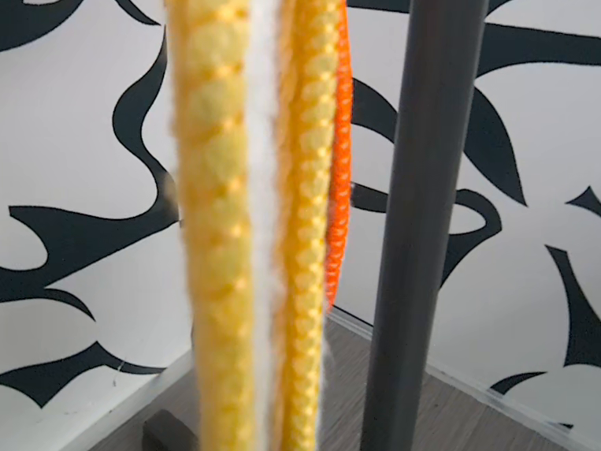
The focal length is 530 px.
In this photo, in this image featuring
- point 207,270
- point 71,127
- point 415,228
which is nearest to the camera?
point 207,270

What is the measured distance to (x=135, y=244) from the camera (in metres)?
0.453

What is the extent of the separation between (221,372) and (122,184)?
0.391 m

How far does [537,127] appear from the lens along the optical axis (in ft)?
1.492

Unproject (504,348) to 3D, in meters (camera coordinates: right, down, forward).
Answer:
(0.187, 0.107, 0.544)

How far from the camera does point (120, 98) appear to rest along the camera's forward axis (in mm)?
396

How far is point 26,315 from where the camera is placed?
0.379 meters

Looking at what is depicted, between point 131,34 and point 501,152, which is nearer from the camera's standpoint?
point 131,34

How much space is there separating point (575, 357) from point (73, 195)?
44.6cm

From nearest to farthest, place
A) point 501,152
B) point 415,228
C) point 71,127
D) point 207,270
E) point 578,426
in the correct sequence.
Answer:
1. point 207,270
2. point 415,228
3. point 71,127
4. point 501,152
5. point 578,426

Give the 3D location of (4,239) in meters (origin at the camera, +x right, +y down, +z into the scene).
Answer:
(-0.210, 0.009, 0.348)

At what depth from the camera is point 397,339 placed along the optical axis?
214 mm

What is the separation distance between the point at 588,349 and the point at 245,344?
1.675ft

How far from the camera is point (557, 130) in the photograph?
17.60 inches

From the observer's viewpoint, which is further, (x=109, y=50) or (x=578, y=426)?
(x=578, y=426)

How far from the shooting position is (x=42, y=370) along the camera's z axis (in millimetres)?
405

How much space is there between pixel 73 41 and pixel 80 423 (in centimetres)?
30.3

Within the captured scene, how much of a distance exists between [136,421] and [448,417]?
26.5cm

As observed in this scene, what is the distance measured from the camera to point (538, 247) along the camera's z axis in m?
0.490

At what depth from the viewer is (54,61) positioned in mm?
342

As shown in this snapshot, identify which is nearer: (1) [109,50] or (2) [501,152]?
(1) [109,50]

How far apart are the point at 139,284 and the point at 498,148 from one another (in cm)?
33.3

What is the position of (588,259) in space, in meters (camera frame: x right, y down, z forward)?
(0.229, 0.024, 0.471)
